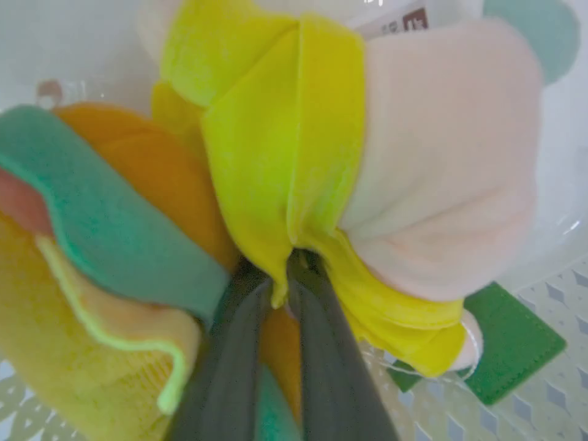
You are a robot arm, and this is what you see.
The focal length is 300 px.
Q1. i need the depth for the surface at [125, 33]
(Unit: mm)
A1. 96

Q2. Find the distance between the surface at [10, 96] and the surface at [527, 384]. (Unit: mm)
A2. 216

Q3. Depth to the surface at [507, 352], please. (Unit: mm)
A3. 104

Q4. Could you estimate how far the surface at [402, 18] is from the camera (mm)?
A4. 95

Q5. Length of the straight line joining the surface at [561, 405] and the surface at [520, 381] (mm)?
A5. 13

